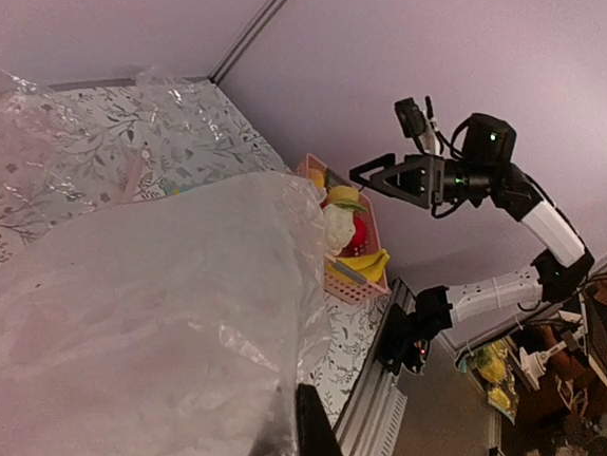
(1) What's the depth of pixel column 10, row 117 in this frame? Answer in a sentence.
Solution: The depth is 381 millimeters.
(2) What's the camera depth reading for pixel column 577, row 426? Tell me briefly.
Solution: Roughly 3121 millimeters.
(3) Pixel column 450, row 71 and pixel column 58, row 34: which one is nearer to the camera? Answer in a sentence.
Solution: The nearer one is pixel column 58, row 34.
(4) Q: distance between pixel column 370, row 426 and pixel column 58, row 34? Tell me briefly.
Solution: Close to 810 millimeters.
